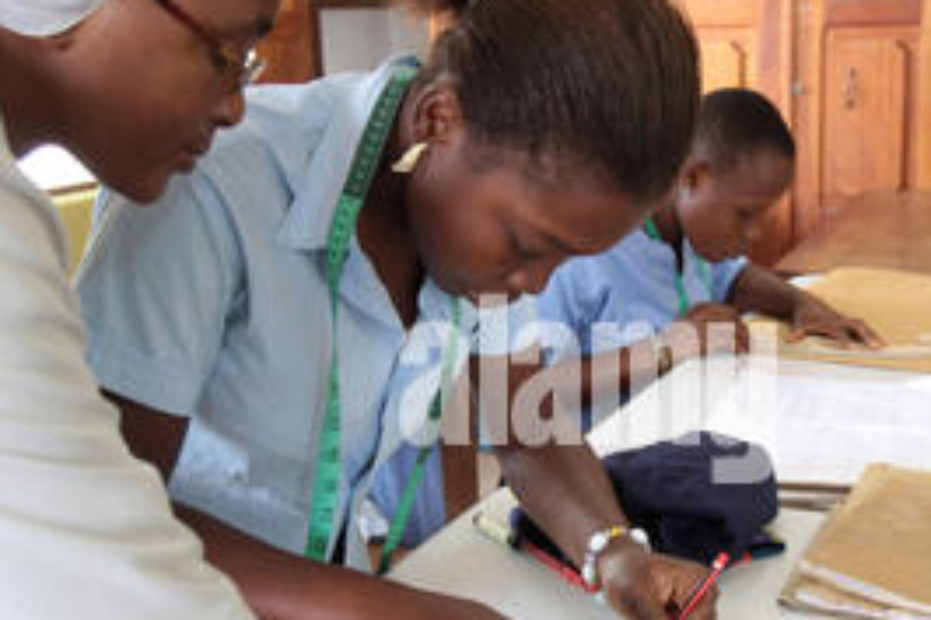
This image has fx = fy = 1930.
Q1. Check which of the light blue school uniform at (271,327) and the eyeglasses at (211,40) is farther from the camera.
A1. The light blue school uniform.

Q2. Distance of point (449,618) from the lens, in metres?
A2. 1.5 m.

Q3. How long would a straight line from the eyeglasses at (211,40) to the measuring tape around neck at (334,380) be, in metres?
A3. 0.4 m.

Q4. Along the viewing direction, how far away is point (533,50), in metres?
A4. 1.4 m.

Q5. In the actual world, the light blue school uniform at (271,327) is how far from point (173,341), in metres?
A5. 0.1 m.

